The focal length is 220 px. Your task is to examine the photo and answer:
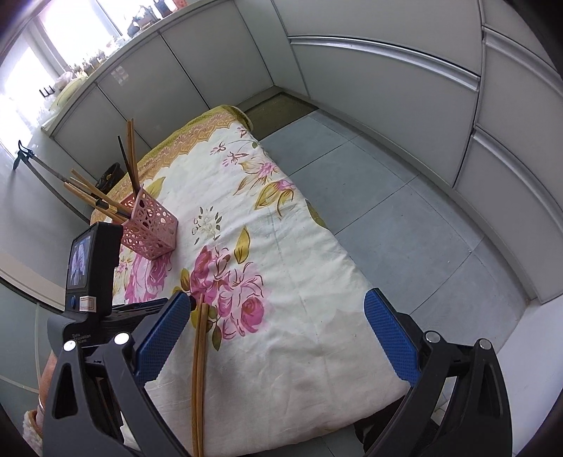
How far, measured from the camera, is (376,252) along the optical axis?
531mm

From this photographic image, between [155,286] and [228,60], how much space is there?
1.148m

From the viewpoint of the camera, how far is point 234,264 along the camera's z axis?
277mm

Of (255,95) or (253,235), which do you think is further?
(255,95)

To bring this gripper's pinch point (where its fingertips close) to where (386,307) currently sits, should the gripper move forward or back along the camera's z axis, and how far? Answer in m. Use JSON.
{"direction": "back", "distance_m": 0.041}

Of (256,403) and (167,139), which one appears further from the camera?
(167,139)

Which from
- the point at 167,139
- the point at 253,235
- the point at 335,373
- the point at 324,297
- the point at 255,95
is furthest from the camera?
the point at 255,95

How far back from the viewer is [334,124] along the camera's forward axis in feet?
2.757

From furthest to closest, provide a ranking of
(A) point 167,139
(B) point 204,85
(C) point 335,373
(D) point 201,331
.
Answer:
(B) point 204,85, (A) point 167,139, (D) point 201,331, (C) point 335,373

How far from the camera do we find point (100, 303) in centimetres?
11.8

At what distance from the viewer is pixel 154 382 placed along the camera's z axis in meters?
0.222

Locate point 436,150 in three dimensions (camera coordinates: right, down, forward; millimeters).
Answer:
(408, -209, 417)

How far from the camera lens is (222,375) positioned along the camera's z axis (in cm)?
20.5

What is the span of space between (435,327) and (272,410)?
1.441ft

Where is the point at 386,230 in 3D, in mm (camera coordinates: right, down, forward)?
(301, -7, 547)

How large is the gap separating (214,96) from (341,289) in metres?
1.200

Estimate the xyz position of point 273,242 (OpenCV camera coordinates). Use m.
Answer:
(-0.005, 0.012, 0.269)

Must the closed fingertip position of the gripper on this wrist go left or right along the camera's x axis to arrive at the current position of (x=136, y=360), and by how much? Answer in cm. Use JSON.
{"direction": "left", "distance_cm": 5.3}

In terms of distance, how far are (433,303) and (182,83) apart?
53.74 inches

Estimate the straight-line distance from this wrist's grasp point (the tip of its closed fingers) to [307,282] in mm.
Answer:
104

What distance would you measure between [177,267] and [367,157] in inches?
27.08

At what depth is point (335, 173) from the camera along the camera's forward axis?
705 millimetres

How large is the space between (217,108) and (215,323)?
61.4 cm

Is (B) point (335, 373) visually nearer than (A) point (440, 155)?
Yes

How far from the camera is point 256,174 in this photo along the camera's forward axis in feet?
1.140

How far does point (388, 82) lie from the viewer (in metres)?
0.406

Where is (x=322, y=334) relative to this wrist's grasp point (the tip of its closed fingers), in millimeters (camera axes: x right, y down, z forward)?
(43, 64, 64)
